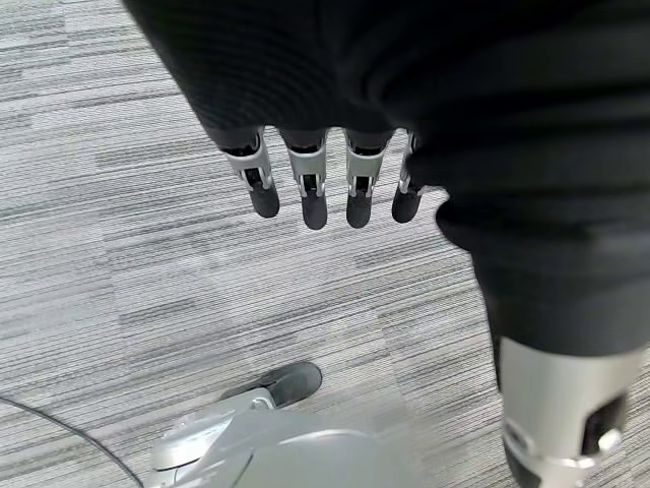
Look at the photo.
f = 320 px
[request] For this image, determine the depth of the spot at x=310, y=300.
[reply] roughly 60.7 cm
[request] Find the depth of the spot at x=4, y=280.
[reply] roughly 55.2 cm
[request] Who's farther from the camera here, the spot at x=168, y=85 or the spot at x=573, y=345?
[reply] the spot at x=168, y=85
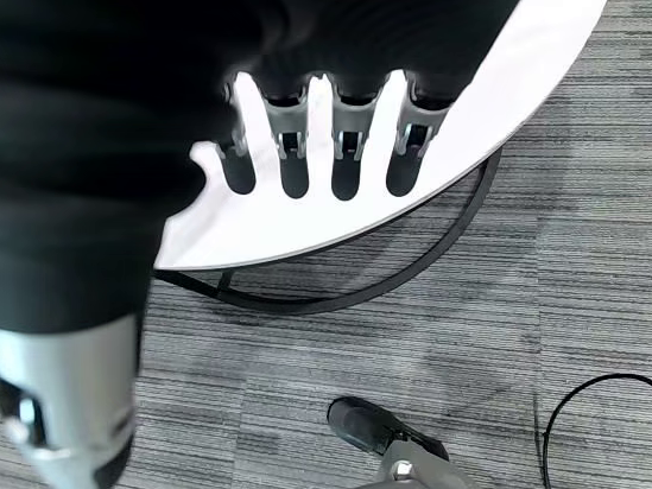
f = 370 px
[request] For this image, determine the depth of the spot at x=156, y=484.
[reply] roughly 61.0 cm
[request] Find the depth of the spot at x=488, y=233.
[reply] roughly 65.2 cm
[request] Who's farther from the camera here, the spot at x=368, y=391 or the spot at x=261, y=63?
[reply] the spot at x=368, y=391
